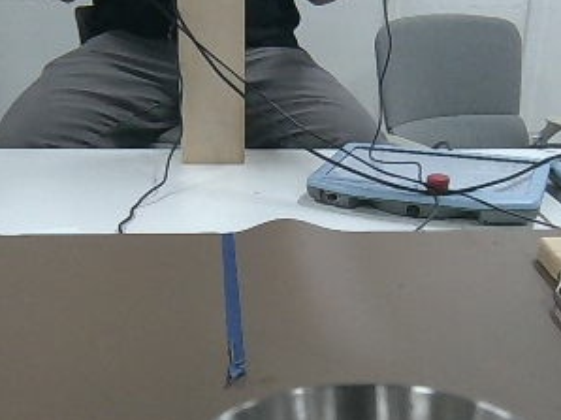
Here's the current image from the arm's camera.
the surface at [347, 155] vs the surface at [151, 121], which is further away It's the surface at [151, 121].
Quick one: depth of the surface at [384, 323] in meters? Close to 0.56 metres.
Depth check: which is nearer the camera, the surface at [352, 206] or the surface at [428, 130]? The surface at [352, 206], by the look of it.
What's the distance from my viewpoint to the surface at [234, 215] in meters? About 1.09 metres from the camera.
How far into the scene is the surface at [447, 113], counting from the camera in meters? Maybe 2.24 metres.
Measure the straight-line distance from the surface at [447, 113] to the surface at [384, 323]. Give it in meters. Approximately 1.74 metres.
